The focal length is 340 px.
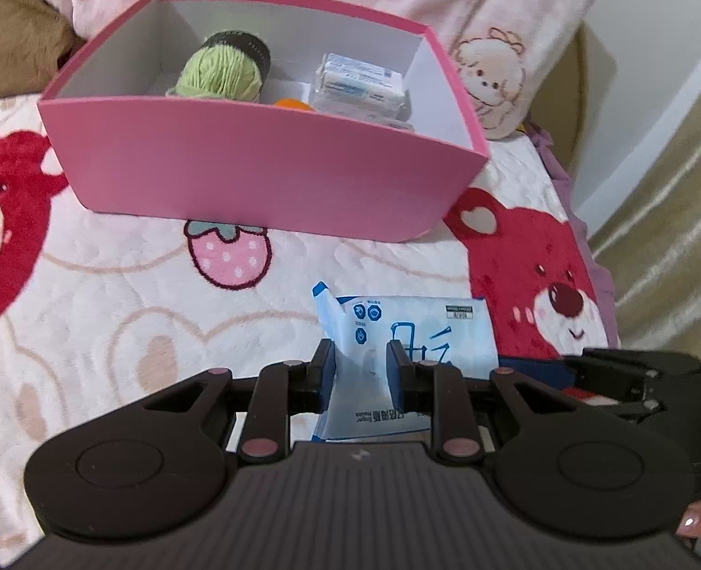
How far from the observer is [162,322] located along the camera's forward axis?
0.208m

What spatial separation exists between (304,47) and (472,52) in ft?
0.591

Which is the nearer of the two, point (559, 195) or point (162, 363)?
point (162, 363)

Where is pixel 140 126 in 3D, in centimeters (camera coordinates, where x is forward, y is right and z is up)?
(15.3, -11.9, 8.8)

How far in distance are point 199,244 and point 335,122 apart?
0.437 ft

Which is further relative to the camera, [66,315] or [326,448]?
[66,315]

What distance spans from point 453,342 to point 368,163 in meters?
0.112

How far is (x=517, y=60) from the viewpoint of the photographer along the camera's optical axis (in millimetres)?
284

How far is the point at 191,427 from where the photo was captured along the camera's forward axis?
66mm

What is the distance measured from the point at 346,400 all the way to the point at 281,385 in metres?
0.063

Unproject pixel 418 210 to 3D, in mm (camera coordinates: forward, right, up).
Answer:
(234, 48, 52)

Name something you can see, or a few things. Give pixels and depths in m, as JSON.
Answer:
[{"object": "printed strawberry", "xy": [229, 256], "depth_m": 0.235}, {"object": "wet-wipe pack", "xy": [362, 379], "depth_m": 0.149}, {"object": "bear-print blanket", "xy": [102, 306], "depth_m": 0.196}]

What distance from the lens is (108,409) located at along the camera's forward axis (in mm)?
163

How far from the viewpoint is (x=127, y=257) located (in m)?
0.214

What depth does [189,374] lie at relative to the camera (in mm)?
195

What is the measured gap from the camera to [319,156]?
0.189 meters

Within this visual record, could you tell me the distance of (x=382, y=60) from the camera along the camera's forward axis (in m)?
0.307

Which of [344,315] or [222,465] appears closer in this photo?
[222,465]
